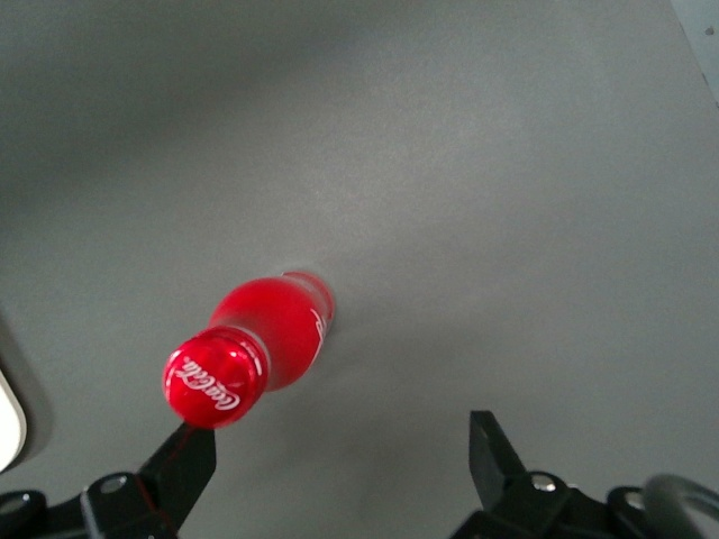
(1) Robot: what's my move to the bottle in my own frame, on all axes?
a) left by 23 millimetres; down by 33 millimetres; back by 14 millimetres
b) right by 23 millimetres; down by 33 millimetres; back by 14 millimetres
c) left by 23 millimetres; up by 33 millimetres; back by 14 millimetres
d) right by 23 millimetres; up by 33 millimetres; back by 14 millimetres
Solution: c) left by 23 millimetres; up by 33 millimetres; back by 14 millimetres
